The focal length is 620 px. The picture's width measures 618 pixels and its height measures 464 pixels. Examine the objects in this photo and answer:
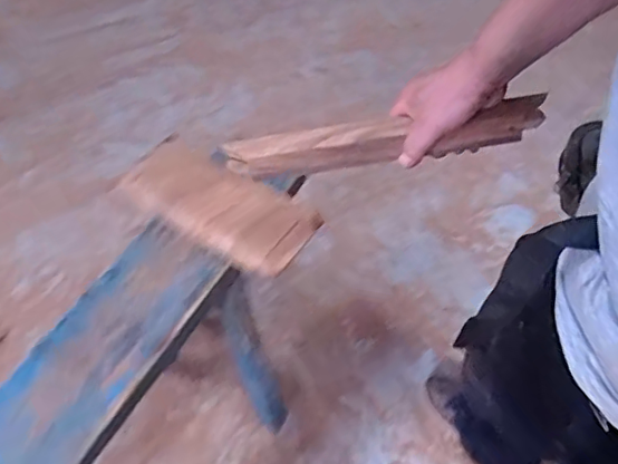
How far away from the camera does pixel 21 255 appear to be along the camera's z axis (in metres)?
1.409

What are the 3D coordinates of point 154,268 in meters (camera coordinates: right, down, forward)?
(-0.208, 0.049, 0.839)

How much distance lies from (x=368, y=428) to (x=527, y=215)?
676 mm

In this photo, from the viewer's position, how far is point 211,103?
180.1 cm

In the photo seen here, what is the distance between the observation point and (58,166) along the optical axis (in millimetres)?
1630

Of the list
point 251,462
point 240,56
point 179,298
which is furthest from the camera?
point 240,56

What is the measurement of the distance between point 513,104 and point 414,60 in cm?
152.0

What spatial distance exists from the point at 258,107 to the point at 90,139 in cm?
46.8

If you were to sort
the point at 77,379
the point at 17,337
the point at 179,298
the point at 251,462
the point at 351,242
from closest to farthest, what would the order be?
the point at 77,379 < the point at 179,298 < the point at 251,462 < the point at 17,337 < the point at 351,242

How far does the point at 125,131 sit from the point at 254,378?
90.3cm

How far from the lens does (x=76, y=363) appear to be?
2.438 ft

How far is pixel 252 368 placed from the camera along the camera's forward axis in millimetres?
1067

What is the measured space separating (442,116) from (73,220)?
1115mm

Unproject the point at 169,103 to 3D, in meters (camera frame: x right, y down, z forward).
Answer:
(-0.400, -0.368, 1.784)

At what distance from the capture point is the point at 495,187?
5.380 feet

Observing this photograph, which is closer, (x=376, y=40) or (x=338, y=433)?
(x=338, y=433)

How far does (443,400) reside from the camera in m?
1.220

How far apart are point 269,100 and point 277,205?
37.68 inches

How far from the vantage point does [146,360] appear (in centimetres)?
75.8

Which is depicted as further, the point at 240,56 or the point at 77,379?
the point at 240,56

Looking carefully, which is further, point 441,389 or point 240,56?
point 240,56

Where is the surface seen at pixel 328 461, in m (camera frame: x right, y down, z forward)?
(0.037, 0.432, 1.176)

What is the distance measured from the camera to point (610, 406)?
39.4 centimetres
